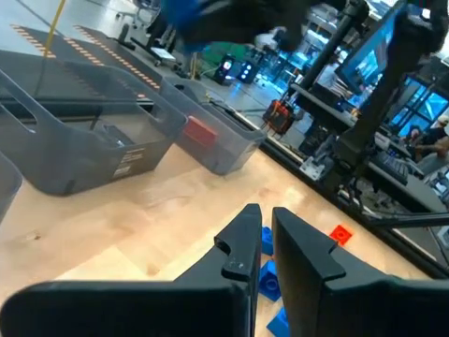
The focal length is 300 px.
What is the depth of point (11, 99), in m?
0.280
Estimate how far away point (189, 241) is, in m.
0.348
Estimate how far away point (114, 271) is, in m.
0.263
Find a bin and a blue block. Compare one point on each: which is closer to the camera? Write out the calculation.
Bin: at (74, 137), depth ≈ 26.0 cm
Blue block: at (267, 279), depth ≈ 33.7 cm
Depths: 26.0 < 33.7
Answer: bin
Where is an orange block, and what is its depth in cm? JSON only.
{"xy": [344, 237], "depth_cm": 56.6}
